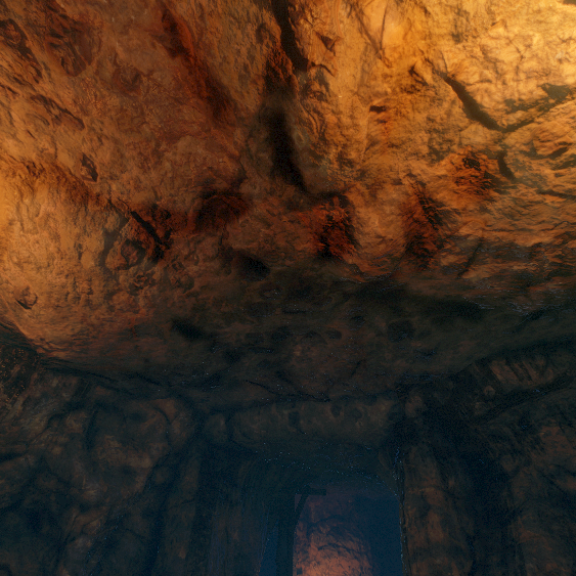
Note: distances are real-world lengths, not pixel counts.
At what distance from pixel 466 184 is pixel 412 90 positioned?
127cm

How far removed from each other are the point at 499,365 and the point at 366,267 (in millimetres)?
4308

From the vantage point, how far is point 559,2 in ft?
7.43

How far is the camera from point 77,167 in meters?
4.15

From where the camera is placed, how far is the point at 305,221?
13.0ft

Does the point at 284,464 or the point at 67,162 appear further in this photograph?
the point at 284,464

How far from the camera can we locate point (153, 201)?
4265 mm

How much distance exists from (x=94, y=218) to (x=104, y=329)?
2.01m

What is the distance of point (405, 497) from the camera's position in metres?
7.14

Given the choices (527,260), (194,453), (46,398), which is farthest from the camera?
(194,453)

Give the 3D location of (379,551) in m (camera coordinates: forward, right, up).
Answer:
(14.15, 3.88, -11.19)

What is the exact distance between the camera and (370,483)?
41.5ft

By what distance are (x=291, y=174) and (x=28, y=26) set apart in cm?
277

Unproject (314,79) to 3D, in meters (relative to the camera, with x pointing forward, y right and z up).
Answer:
(2.80, 0.23, 1.82)

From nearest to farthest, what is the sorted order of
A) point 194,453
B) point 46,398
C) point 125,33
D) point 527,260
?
point 125,33 → point 527,260 → point 46,398 → point 194,453

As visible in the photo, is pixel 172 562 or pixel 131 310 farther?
pixel 172 562

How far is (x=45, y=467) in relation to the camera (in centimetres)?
740

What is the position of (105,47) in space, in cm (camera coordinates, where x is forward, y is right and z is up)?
(310, -174, 230)

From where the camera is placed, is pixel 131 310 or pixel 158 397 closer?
pixel 131 310

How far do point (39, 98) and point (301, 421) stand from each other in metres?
8.44

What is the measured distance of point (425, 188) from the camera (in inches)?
145

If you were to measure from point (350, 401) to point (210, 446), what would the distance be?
4.35m

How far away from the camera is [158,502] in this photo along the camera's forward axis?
910 centimetres
